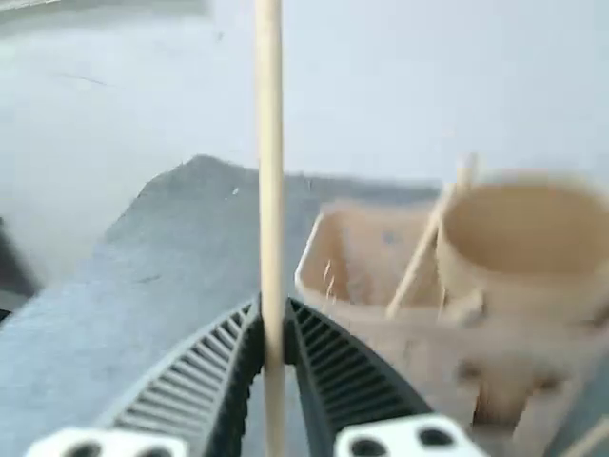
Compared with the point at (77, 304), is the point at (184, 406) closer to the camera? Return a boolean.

True

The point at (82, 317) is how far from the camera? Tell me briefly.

42cm from the camera.

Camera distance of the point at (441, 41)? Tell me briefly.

It's 43cm away.

